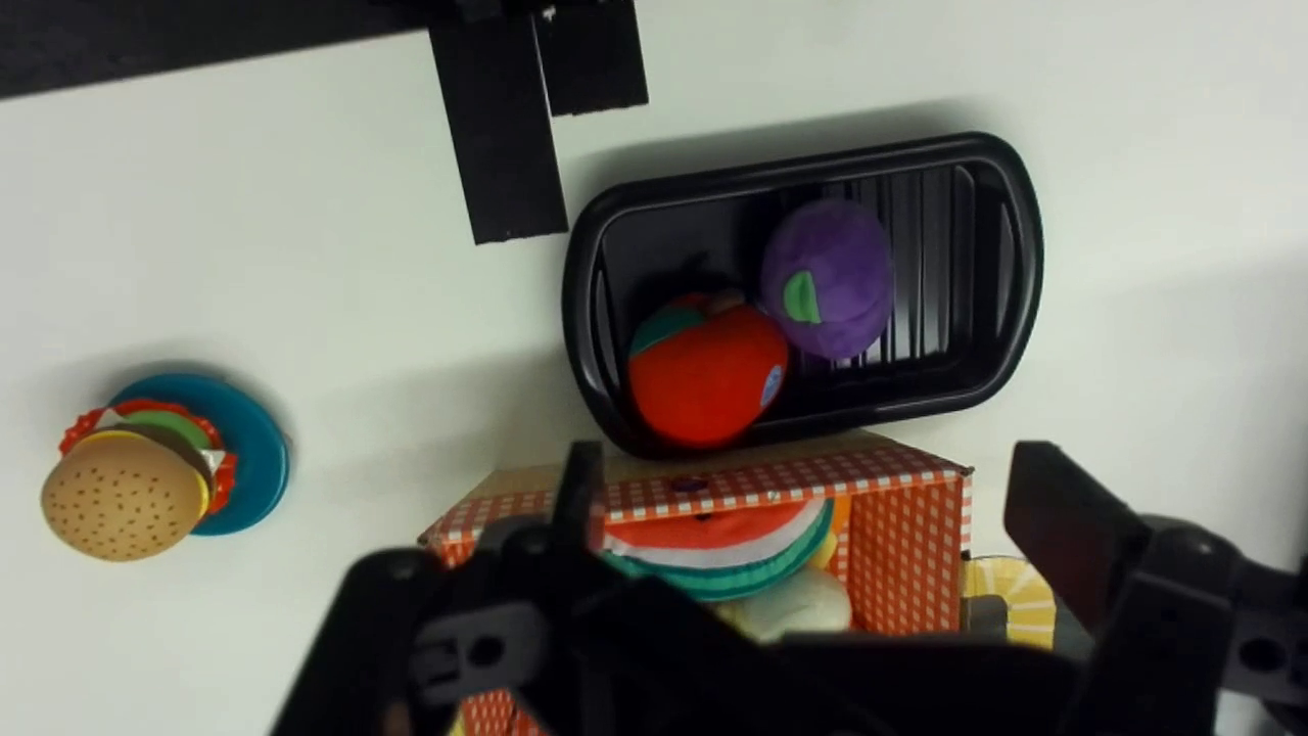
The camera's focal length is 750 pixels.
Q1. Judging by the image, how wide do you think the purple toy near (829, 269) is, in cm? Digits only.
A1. 6.2

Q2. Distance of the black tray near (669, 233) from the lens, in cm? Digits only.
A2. 40.6

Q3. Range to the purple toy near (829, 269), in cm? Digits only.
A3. 34.7

